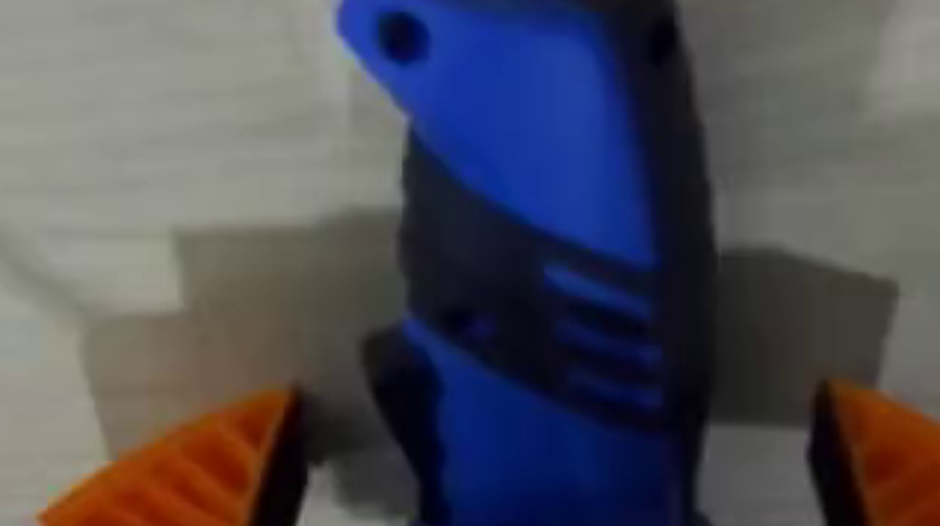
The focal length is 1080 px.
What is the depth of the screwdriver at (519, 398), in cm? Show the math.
True size ≈ 5.2 cm
Edge pixels: (381, 409), (714, 384)
Size in the image = √((714 - 381)² + (409 - 384)²) = 334 px
Distance from the camera = focal length · true size / size in the image = 1080 · 5.2 / 334 = 16.8 cm
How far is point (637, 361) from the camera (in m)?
0.156
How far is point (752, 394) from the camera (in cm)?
20.7
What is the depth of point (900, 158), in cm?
18.2
